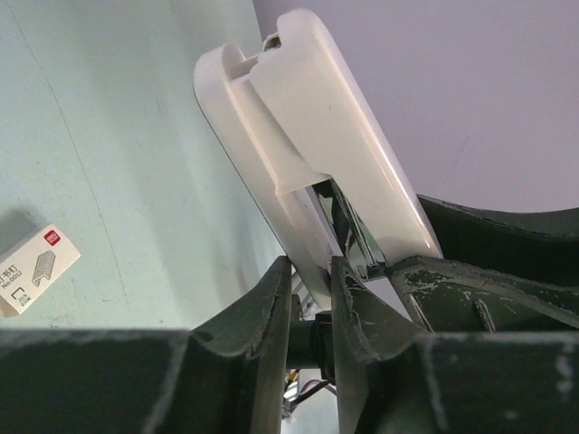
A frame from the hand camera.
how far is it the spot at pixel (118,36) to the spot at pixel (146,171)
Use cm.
12.6 centimeters or so.

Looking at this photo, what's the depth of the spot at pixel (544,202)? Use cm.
I'd say 64.1 centimeters.

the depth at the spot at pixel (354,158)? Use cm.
Close to 10.9 centimeters.

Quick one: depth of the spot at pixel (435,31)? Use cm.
Maybe 64.0 centimeters.

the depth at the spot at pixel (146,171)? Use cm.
Approximately 37.3 centimeters.

